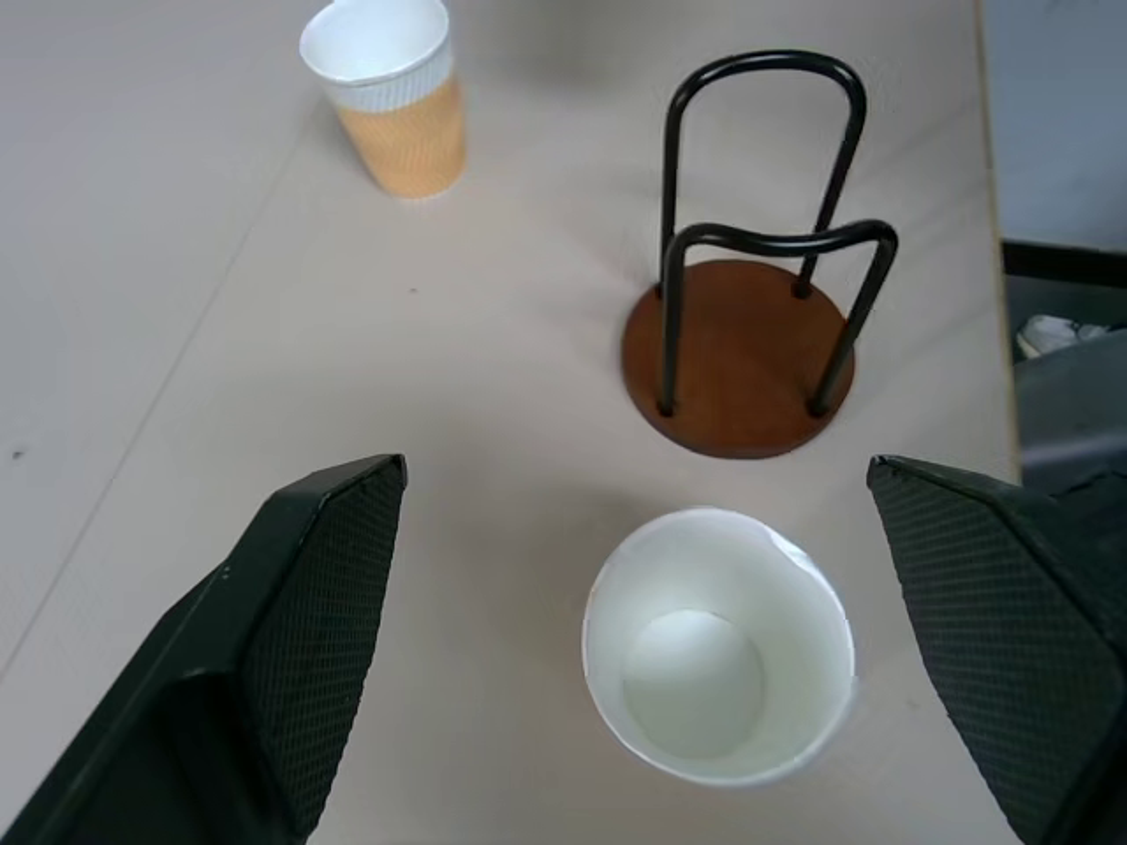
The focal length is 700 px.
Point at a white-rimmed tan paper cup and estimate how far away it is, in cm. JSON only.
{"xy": [717, 641], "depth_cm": 26.7}
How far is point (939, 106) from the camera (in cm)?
38.6
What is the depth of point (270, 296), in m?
0.37
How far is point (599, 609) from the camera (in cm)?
21.0
